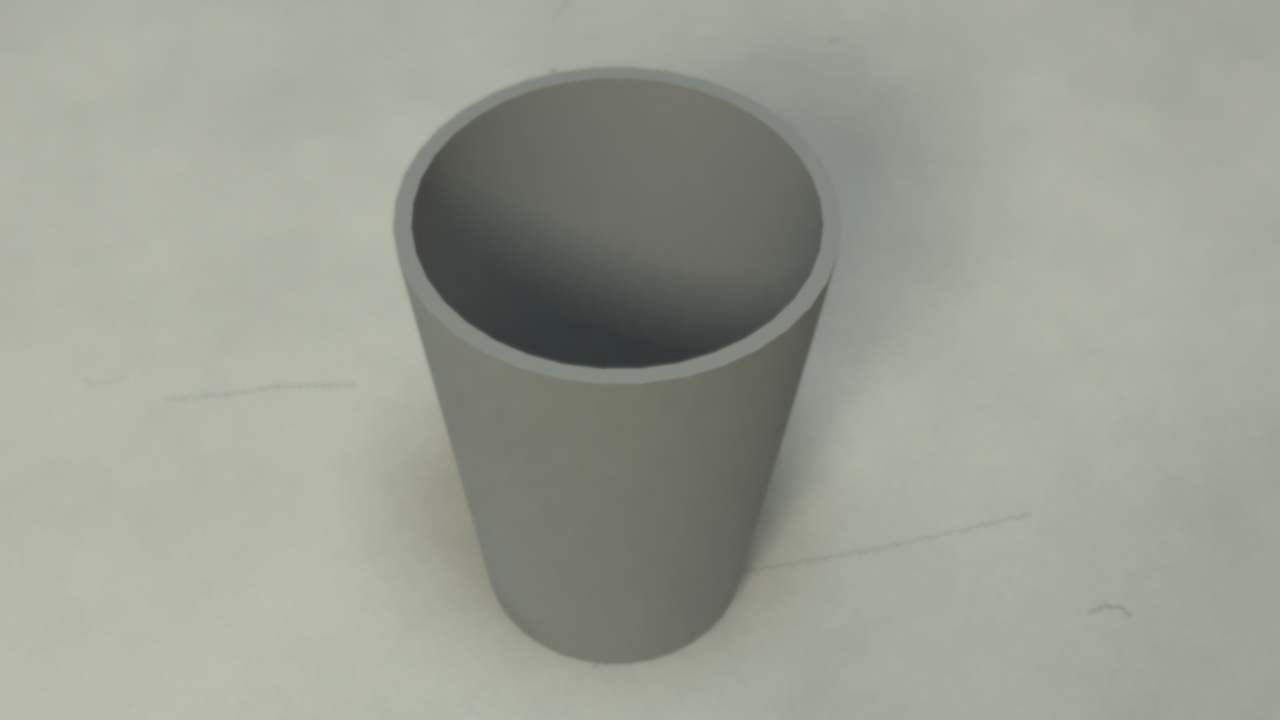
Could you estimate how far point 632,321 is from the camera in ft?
1.250

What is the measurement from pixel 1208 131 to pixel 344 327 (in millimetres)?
214

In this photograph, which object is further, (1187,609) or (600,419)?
(1187,609)

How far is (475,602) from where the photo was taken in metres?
0.386

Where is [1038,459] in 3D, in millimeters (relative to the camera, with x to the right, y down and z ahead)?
(83, 21, 411)

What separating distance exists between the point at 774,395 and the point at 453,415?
0.054 meters

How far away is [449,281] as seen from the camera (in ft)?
1.133

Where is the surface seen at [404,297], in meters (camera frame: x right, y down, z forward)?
(-0.053, -0.014, 0.439)

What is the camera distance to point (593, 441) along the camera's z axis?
0.311 m

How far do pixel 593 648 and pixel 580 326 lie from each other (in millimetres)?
62

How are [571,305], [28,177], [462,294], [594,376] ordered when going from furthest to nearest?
[28,177] > [571,305] > [462,294] > [594,376]

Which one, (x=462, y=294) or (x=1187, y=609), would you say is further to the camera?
(x=1187, y=609)

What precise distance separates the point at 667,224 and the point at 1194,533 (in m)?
0.128

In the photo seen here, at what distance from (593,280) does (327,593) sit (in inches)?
3.21

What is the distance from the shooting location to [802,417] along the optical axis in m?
0.418

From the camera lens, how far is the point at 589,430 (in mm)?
309

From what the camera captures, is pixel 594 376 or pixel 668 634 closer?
pixel 594 376

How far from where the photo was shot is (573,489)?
325mm

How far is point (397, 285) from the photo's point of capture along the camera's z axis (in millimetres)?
442

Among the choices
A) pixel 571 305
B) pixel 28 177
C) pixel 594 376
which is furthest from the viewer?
pixel 28 177

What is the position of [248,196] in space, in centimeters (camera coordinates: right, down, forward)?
(-9.1, -3.8, 46.0)

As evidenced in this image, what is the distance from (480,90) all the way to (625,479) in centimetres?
18.9

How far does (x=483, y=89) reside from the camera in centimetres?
48.5
